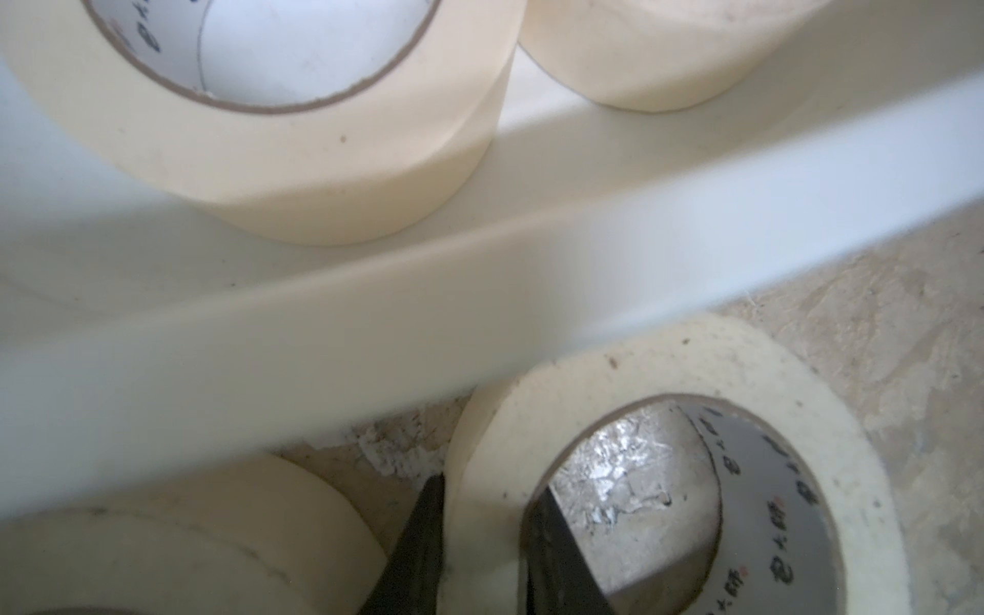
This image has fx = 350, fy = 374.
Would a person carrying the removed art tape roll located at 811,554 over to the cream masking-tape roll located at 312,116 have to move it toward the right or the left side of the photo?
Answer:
left
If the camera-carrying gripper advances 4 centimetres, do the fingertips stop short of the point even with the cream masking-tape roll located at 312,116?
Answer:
no
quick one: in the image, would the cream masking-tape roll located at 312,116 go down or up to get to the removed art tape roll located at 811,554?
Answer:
down
